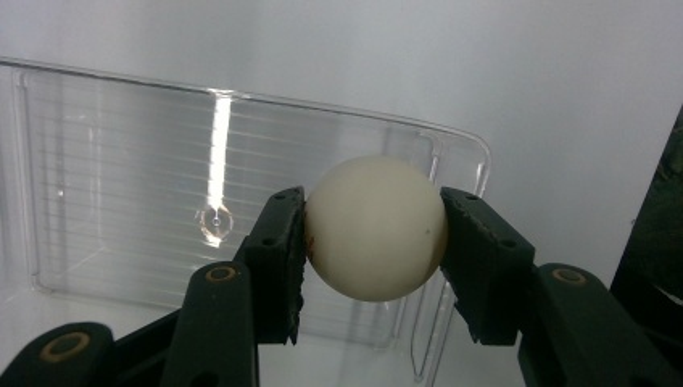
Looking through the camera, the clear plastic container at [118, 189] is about 230 mm away.
